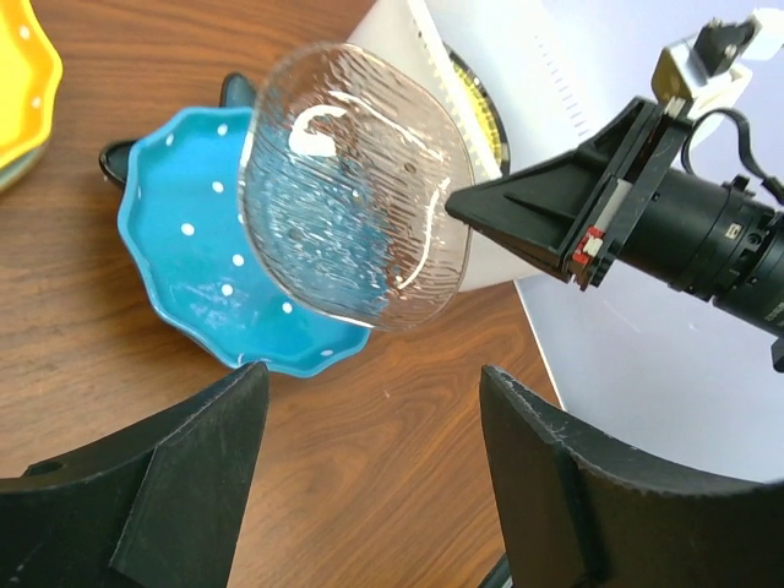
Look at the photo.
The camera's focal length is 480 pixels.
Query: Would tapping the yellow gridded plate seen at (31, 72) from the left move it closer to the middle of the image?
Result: yes
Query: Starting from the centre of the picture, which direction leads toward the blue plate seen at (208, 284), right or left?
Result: left
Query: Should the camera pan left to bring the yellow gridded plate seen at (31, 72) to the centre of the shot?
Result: yes
